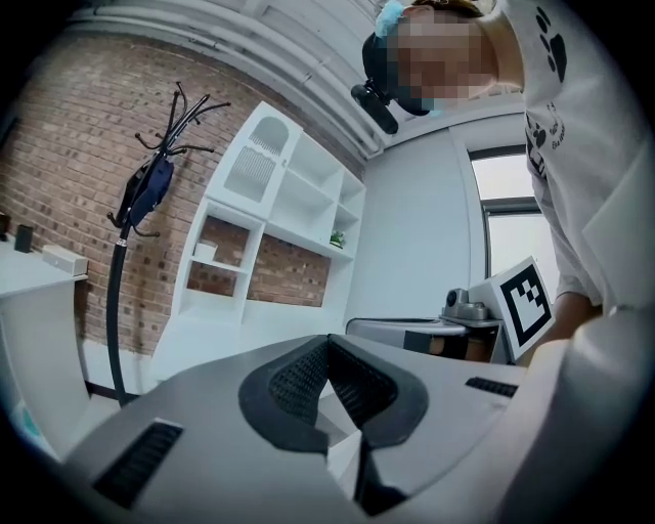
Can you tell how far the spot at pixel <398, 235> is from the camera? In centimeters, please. 129.3 centimeters
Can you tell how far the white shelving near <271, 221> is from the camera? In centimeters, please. 73.0 centimeters
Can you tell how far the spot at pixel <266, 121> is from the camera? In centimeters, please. 65.3 centimeters
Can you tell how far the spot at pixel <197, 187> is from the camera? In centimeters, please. 70.7 centimeters
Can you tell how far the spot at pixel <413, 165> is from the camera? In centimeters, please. 131.8 centimeters
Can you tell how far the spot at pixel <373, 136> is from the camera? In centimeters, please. 137.0 centimeters
